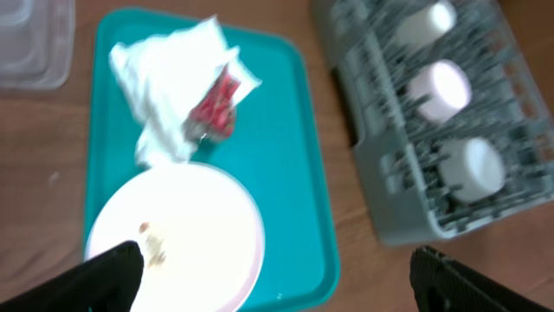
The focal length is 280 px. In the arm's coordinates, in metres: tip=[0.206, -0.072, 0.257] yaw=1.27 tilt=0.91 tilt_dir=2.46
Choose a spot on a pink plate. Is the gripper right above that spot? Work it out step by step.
Pink plate: at (185, 198)
Going straight down, the gripper lands at: (177, 262)
Gap right in the picture ≈ 0.000 m
Gap up in the picture ≈ 0.073 m
Picture right, in the arm's axes = (cos(yaw), sin(yaw)) = (cos(1.27), sin(1.27)) = (0.296, 0.955)
Picture up, in the arm's axes = (-sin(yaw), cos(yaw)) = (-0.955, 0.296)
Move = gap right × picture right + gap up × picture up = 0.000 × (0.296, 0.955) + 0.073 × (-0.955, 0.296) = (-0.070, 0.022) m
Goal = tip + move = (0.206, -0.072) + (-0.070, 0.022) = (0.136, -0.050) m
Length of the move = √((-0.070)² + 0.022²) = 0.073 m
Lined up (within 0.02 m)? 0.073 ≥ 0.02, so no
